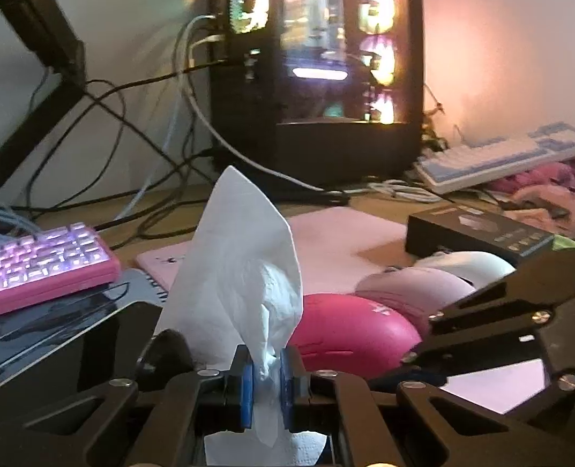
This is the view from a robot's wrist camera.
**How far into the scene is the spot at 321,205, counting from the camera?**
About 22.0 in from the camera.

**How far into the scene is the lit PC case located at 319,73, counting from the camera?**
About 24.0 in from the camera.

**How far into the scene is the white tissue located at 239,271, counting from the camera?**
About 5.8 in from the camera.

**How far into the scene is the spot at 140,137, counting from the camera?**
About 24.5 in from the camera.

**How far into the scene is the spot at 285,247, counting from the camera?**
About 5.8 in from the camera.

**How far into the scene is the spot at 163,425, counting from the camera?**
About 2.9 in from the camera.

